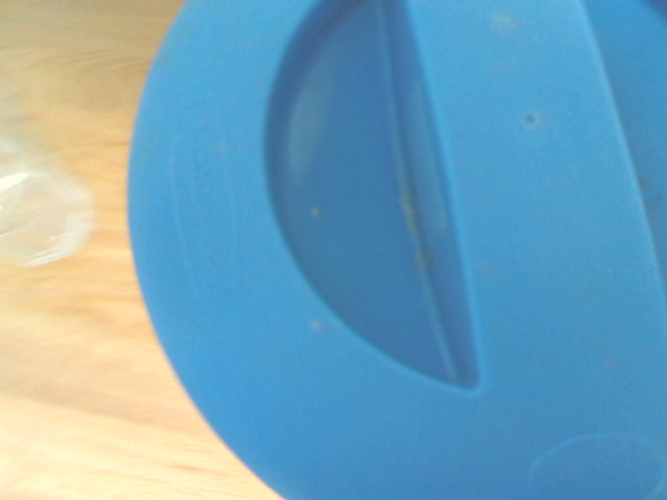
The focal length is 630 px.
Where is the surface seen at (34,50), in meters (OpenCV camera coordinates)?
(-0.209, -0.136, 0.445)

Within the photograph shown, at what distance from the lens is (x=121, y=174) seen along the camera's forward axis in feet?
1.405

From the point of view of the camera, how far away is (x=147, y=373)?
1.328 ft

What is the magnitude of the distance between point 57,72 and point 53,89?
1.3 cm

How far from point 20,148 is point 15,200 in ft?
0.120

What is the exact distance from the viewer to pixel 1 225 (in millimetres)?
417

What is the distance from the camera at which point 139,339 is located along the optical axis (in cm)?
40.9

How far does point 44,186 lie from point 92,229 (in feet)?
0.143

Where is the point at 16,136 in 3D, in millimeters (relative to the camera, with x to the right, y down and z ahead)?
(-215, -73, 431)

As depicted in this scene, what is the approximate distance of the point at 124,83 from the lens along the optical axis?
442mm

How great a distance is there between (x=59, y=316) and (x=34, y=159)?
0.352 feet

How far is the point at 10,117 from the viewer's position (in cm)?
43.4

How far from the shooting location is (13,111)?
43.5 cm

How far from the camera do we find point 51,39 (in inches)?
17.62

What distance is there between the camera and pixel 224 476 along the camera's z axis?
393mm

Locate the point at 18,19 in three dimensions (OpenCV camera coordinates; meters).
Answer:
(-0.224, -0.159, 0.450)

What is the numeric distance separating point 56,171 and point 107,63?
0.277 feet
